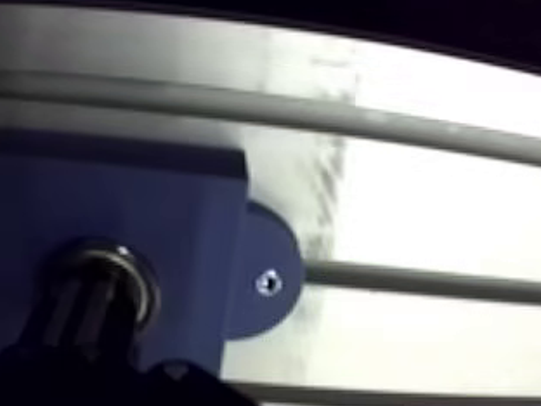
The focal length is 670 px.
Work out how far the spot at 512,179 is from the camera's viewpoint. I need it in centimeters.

20.4 centimeters.

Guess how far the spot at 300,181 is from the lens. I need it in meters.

0.198 meters.

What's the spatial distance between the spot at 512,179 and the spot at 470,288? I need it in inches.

1.6 inches.

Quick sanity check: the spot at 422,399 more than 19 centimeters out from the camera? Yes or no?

Yes.

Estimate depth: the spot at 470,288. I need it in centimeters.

22.2 centimeters.

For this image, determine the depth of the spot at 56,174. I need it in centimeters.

16.8 centimeters.

